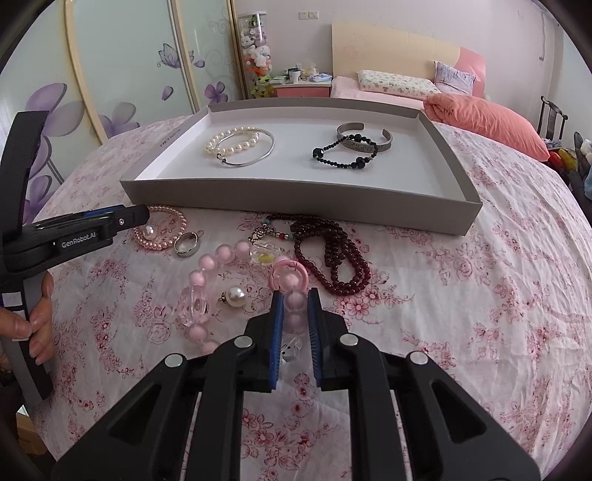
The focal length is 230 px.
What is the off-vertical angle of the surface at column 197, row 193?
About 3 deg.
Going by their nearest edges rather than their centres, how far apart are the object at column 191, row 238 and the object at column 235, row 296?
About 0.046m.
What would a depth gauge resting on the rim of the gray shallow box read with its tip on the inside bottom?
About 0.033m.
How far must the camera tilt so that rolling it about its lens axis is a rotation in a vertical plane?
About 51 deg.
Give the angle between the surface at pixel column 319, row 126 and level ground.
About 3 deg.
